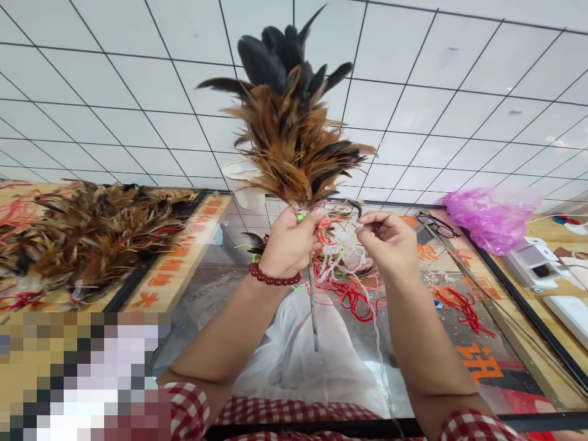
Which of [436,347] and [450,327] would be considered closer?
[436,347]

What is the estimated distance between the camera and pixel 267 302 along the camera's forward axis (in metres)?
0.231

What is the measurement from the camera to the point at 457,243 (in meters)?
0.486

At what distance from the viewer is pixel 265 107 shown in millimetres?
199

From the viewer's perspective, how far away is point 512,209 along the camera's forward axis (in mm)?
423

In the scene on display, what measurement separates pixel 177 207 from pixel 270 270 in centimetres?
45.6

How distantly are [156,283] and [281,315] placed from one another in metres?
0.305

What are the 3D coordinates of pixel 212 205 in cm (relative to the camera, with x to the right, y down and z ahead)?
(-22.5, -5.6, 59.0)

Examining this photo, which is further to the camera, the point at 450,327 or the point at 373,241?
the point at 450,327

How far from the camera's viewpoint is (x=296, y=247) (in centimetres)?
21.6

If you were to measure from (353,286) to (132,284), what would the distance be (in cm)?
42.4

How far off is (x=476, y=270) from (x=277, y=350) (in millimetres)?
553

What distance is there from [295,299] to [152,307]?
0.291 metres

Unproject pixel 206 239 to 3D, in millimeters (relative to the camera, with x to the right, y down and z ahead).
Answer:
(-207, 61, 502)

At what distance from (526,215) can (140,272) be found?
90.2cm

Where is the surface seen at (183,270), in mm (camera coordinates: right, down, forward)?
(-225, 139, 439)

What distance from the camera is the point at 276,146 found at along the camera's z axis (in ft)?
0.689

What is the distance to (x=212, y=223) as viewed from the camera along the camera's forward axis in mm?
537

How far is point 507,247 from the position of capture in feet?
1.411

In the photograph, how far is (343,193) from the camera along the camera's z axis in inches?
23.12
